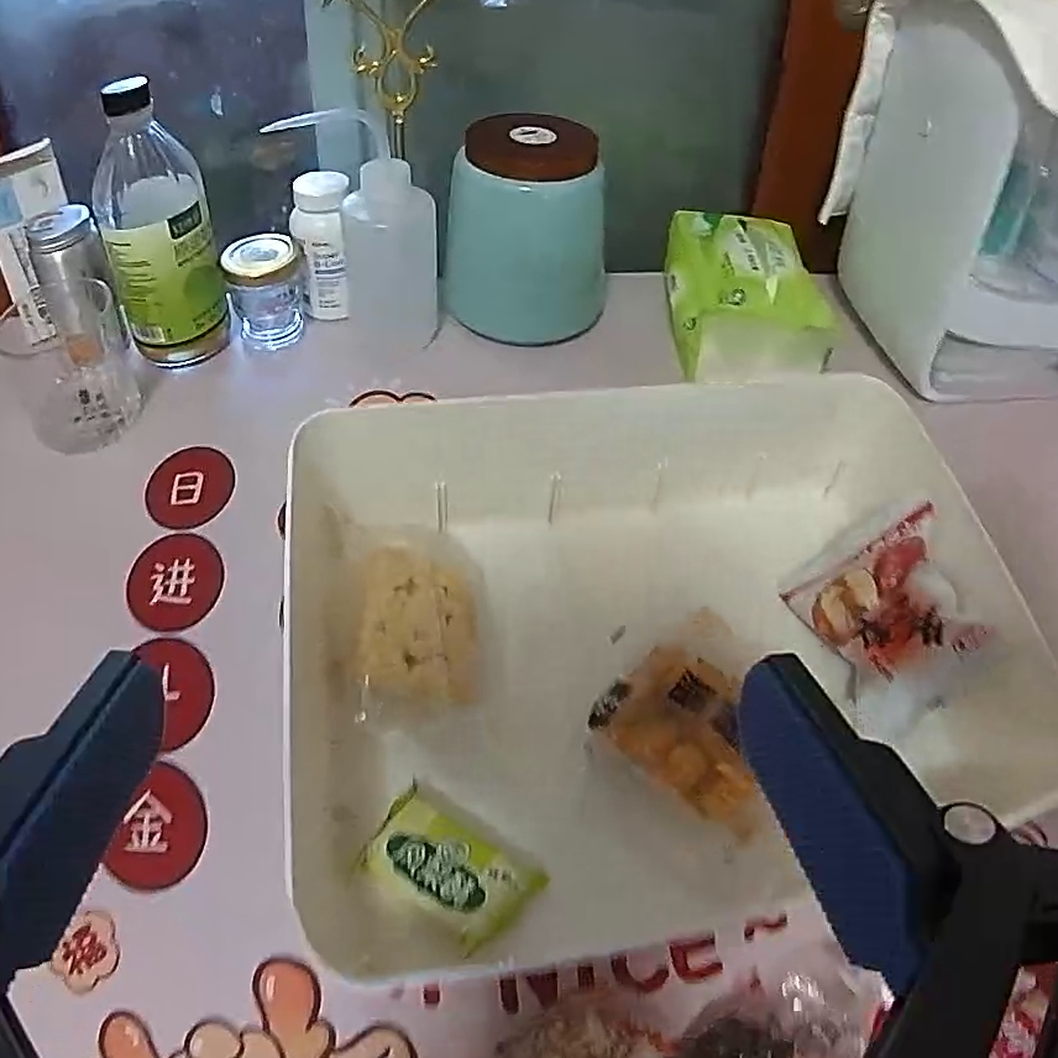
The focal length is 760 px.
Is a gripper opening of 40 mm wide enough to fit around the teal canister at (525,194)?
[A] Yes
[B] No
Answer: [B] No
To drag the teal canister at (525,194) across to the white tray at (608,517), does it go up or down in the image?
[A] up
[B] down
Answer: [B] down
